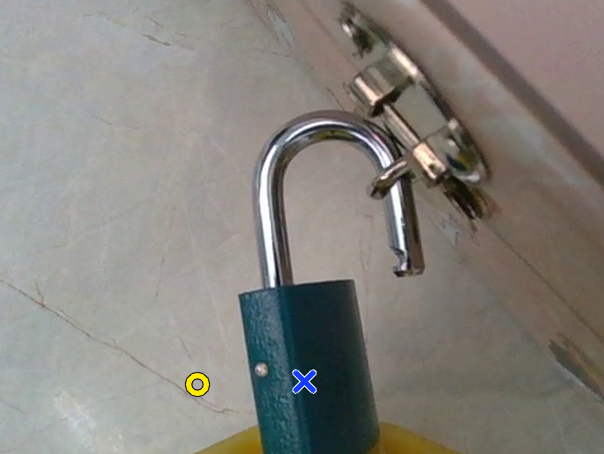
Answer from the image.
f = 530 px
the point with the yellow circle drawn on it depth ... 5.1 inches.
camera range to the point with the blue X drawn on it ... 2.6 inches.
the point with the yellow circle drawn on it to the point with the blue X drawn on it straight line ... 2.9 inches.
